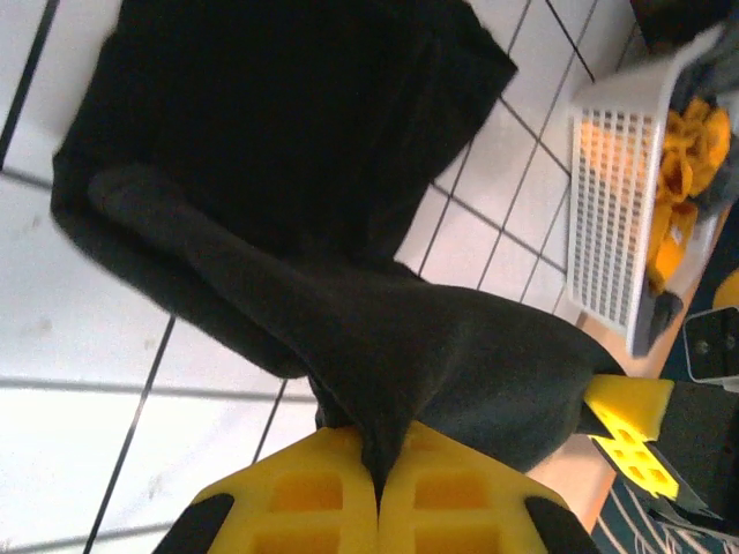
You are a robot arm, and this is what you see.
Quick one: depth of the black t-shirt near column 289, row 173? If something is missing from the image, reply "skip".
Roughly 11.2 inches from the viewpoint.
The spot at pixel column 618, row 395: how much farther than the spot at pixel column 281, row 461?
The spot at pixel column 618, row 395 sits 6.2 inches further back.
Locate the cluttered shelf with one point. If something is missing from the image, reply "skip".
skip
How much is the distance from the spot at pixel column 370, row 485 to the basket near column 612, row 221? If something is missing from the image, reply "skip".
Best guess: 20.3 inches.
